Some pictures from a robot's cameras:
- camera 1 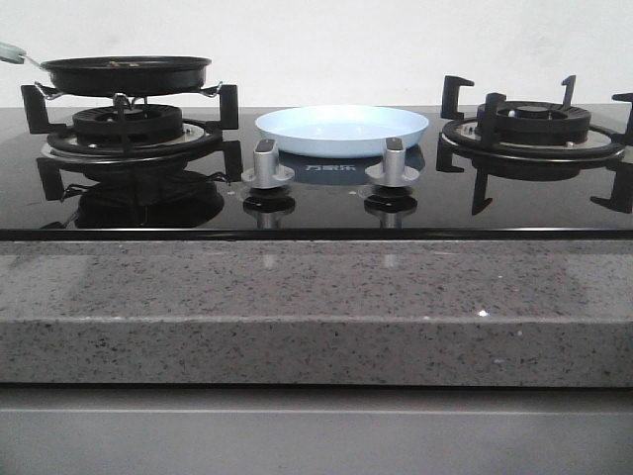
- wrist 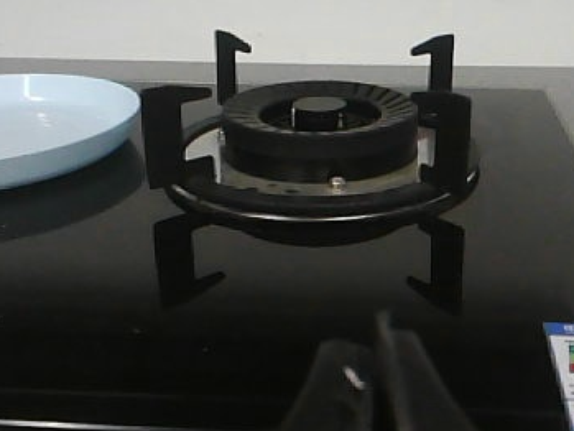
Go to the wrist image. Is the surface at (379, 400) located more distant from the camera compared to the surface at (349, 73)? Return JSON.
{"result": false}
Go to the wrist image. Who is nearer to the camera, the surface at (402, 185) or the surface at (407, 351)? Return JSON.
{"result": "surface at (407, 351)"}
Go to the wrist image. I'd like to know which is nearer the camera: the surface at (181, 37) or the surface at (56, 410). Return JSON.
{"result": "surface at (56, 410)"}
